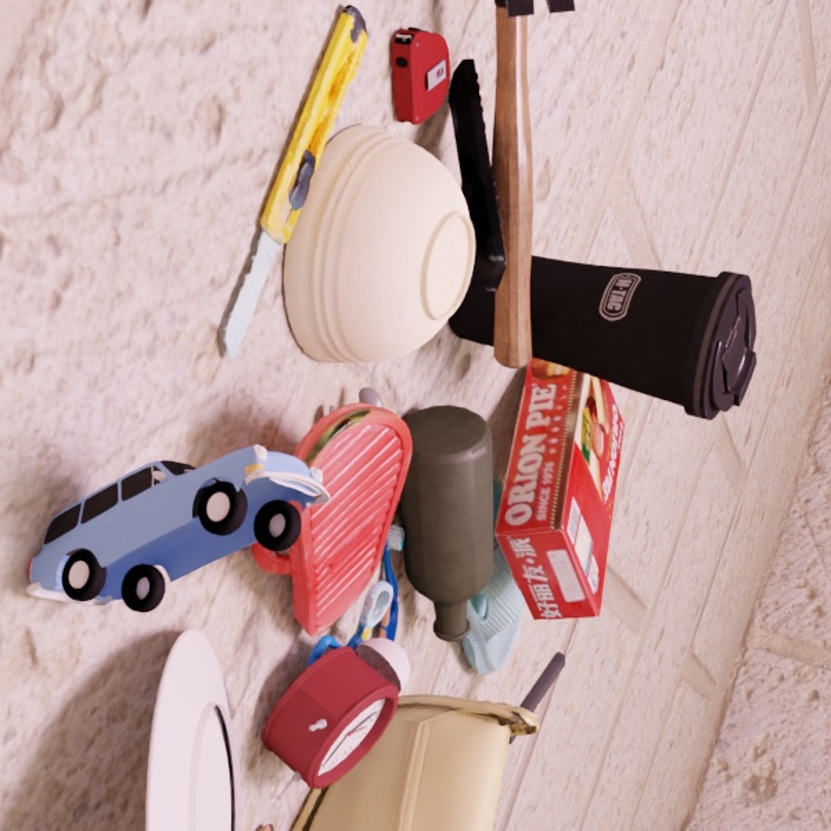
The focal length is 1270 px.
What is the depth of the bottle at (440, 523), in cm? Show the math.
Edges: (448, 405), (448, 642)
Real span across the line of sight ≈ 18.4 cm
Span in the image = 642 - 405 = 237 px
Distance from the camera = focal length · real span / span in the image = 1270 · 18.4 / 237 = 98.6 cm
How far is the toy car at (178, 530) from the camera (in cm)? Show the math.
Edges: (29, 593), (315, 469)
Real span across the line of sight ≈ 14.7 cm
Span in the image = √((315 - 29)² + (593 - 469)²) = 312 px
Distance from the camera = focal length · real span / span in the image = 1270 · 14.7 / 312 = 59.8 cm
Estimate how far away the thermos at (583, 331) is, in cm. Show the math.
Edges: (448, 323), (753, 348)
Real span across the line of sight ≈ 22.7 cm
Span in the image = √((753 - 448)² + (348 - 323)²) = 306 px
Distance from the camera = focal length · real span / span in the image = 1270 · 22.7 / 306 = 94.2 cm
